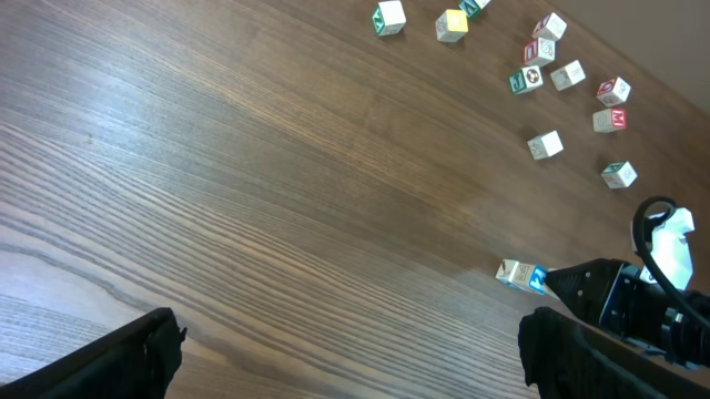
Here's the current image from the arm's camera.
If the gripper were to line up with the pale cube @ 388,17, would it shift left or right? right
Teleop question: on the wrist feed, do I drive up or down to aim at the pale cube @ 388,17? up
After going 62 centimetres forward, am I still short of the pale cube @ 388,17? no
